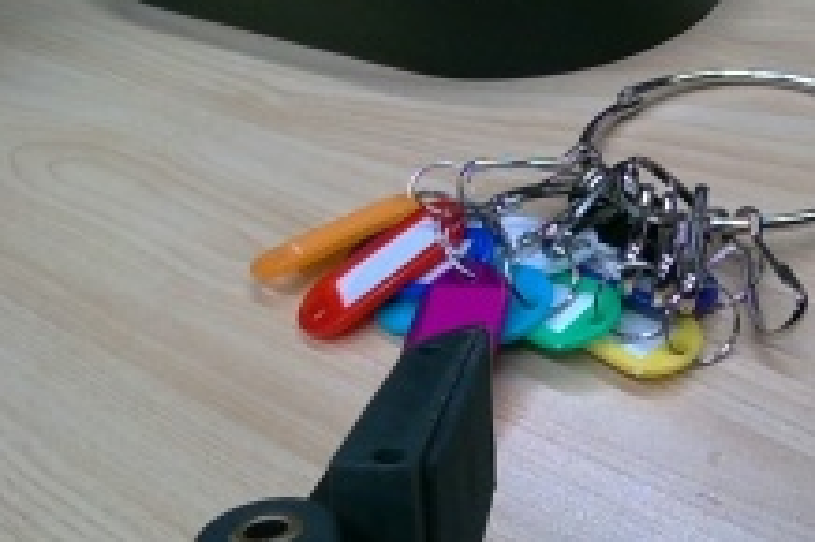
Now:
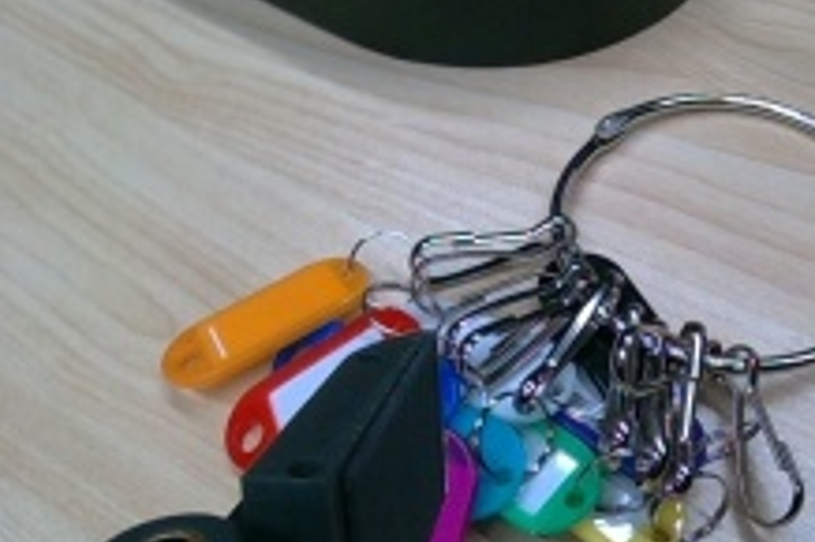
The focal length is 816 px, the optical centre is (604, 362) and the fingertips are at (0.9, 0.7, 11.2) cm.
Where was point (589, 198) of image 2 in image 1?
[614, 147]
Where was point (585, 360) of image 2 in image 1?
[606, 234]
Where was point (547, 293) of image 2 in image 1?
[573, 188]
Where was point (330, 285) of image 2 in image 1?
[391, 209]
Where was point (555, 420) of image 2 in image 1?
[579, 270]
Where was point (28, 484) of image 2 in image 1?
[133, 359]
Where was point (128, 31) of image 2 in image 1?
[246, 84]
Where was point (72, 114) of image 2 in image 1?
[198, 134]
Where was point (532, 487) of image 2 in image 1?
[559, 318]
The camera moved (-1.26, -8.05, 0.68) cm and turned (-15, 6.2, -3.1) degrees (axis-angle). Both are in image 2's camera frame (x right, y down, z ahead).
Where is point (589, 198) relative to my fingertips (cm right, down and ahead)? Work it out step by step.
In image 1: (614, 147)
Lens distortion: small
Corrected for the turn = (614, 147) rotated by (15, -6.2, 3.1) degrees = (540, -108)
Shift in y = -108 − 198 = -306 px
Pixels from centre = -108 − 362 = -470 px
Depth = (focal length × move down − pixels from centre × move ahead) ÷ shift = (816 × (-8.05) − (-470) × 0.68) ÷ (-306) = (-6568.8 − (-319.6)) ÷ (-306) = -6249.2 ÷ (-306) = 20.4 cm
Right of the camera = (x − centre x) × depth ÷ focal length = (589 − 604) × 20.4 ÷ 816 = -0.4 cm
Down from the camera = (y − centre y) × depth ÷ focal length = (198 − 362) × 20.4 ÷ 816 = -4.1 cm
From the fingertips = (right, down, depth) − fingertips = (-0.4, -4.1, 20.4) − (0.9, 0.7, 11.2) = (-1.3, -4.8, 9.2) cm
Would the fingertips close on that exact spot? no
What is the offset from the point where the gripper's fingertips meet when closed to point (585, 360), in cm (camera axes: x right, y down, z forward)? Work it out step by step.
In image 1: (606, 234)
Lens distortion: small
Corrected for the turn = (606, 234) rotated by (15, -6.2, 3.1) degrees = (527, -4)
Shift in y = -4 − 360 = -364 px
Pixels from centre = -4 − 362 = -366 px
Depth = (focal length × move down − pixels from centre × move ahead) ÷ shift = (816 × (-8.05) − (-366) × 0.68) ÷ (-364) = (-6568.8 − (-248.88)) ÷ (-364) = -6319.92 ÷ (-364) = 17.4 cm
Right of the camera = (x − centre x) × depth ÷ focal length = (585 − 604) × 17.4 ÷ 816 = -0.4 cm
Down from the camera = (y − centre y) × depth ÷ focal length = (360 − 362) × 17.4 ÷ 816 = 0.0 cm
From the fingertips = (right, down, depth) − fingertips = (-0.4, 0.0, 17.4) − (0.9, 0.7, 11.2) = (-1.3, -0.7, 6.2) cm
Would the fingertips close on that exact spot? no
